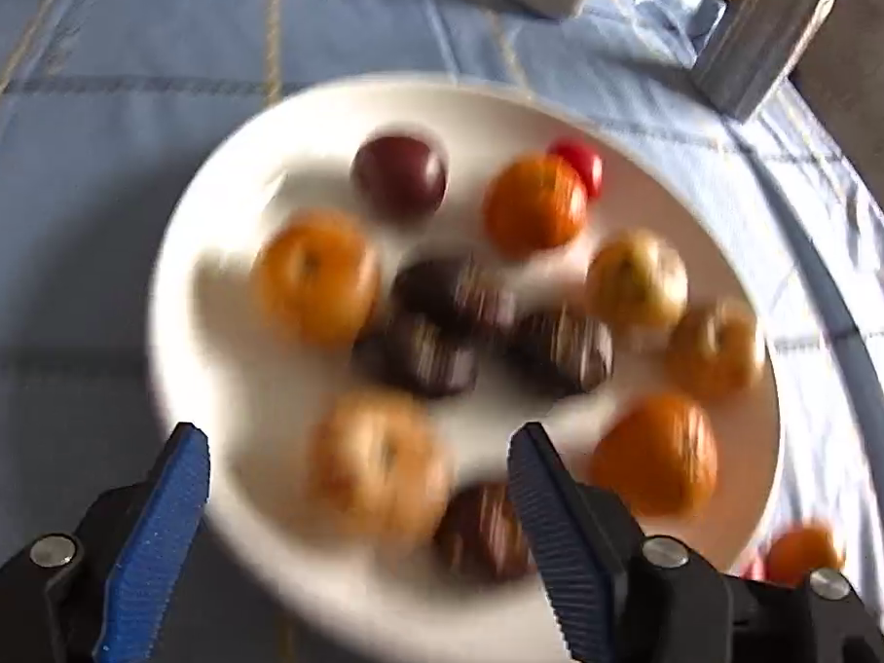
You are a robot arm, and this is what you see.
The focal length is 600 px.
* **the round brown fruit at (314, 275) est. width (inches):** 1.6
